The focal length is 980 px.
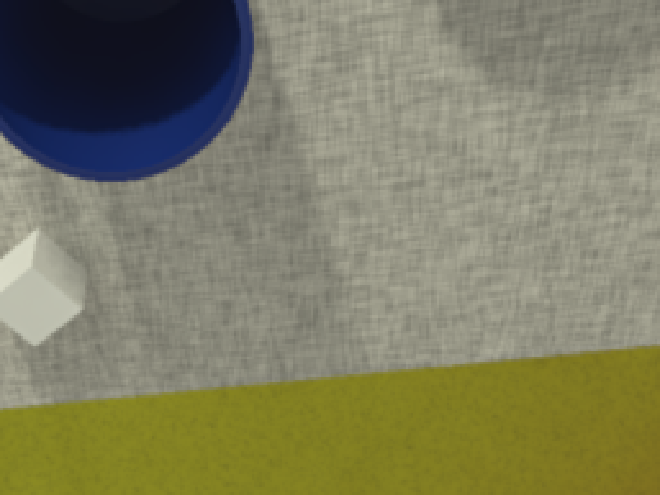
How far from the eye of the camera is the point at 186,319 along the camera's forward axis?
420mm

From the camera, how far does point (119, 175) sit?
0.256 m

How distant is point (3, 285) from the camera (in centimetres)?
36.8

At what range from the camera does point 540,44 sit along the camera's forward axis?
1.241 feet

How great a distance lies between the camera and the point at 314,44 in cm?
36.4

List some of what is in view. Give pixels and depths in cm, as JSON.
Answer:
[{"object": "cube", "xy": [37, 288], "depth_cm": 36.8}]
